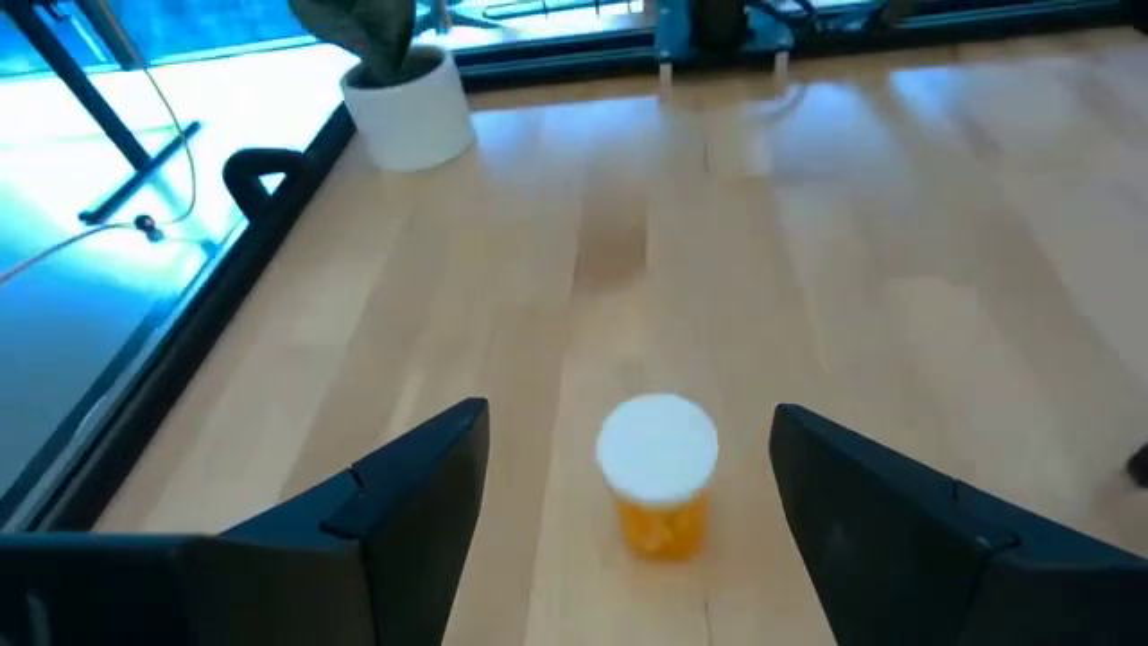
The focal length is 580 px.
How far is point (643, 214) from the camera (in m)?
0.423
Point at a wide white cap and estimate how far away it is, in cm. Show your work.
Position in the image: (659, 433)
Endpoints: (598, 450), (718, 450)
Size in the image = 718 - 598 = 120 px
True size ≈ 4.5 cm
Distance from the camera = focal length * true size / size in the image = 580 * 4.5 / 120 = 21.8 cm
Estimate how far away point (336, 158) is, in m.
0.546
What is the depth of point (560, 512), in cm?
27.6
